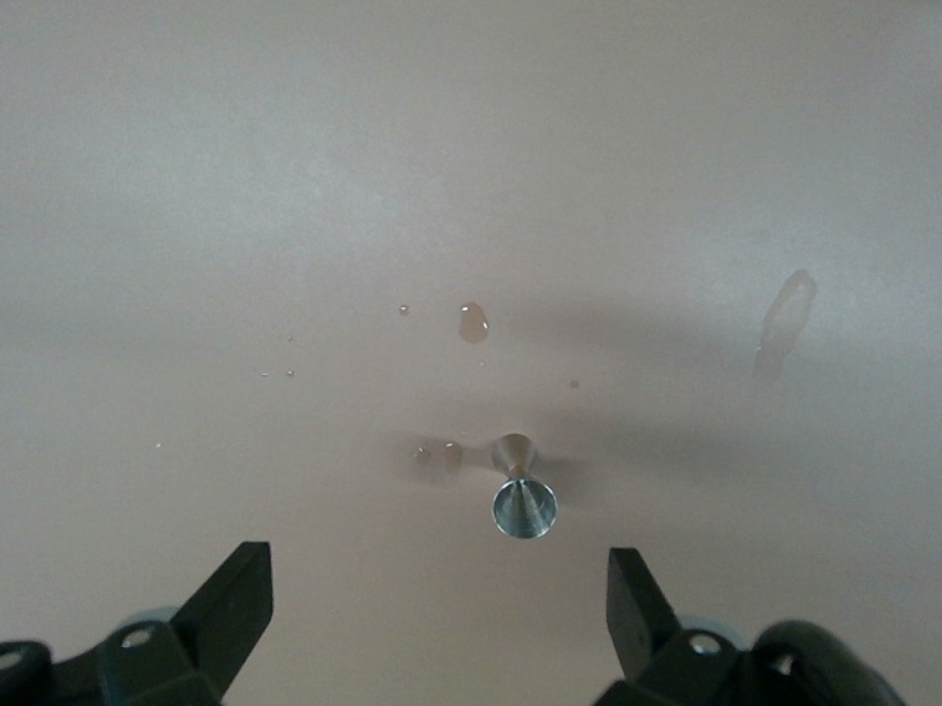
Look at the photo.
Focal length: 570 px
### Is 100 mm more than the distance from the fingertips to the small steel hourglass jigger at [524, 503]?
No

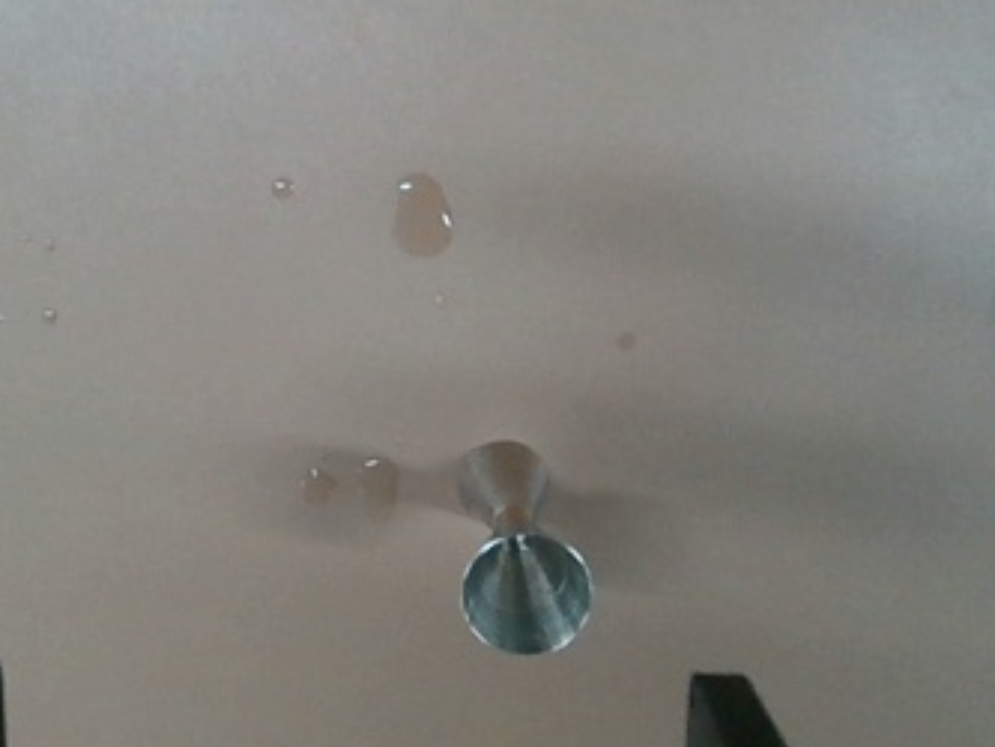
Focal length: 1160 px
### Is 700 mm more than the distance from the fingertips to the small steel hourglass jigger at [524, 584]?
Yes

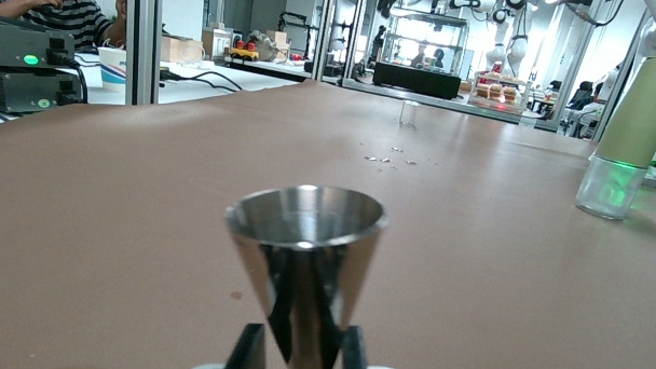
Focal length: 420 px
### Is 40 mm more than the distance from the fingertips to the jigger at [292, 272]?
No

